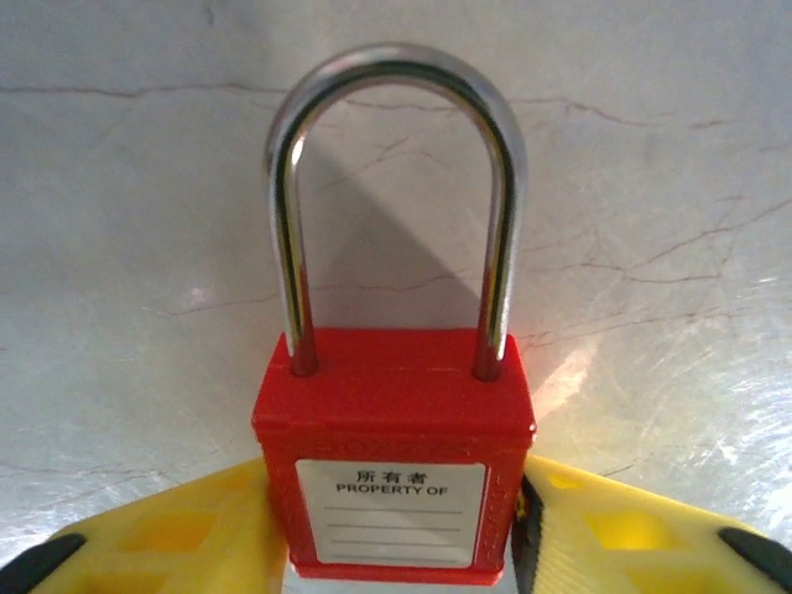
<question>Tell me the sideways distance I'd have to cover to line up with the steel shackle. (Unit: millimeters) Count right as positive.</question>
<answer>2</answer>
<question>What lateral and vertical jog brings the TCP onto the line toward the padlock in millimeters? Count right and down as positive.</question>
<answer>(-1, -26)</answer>
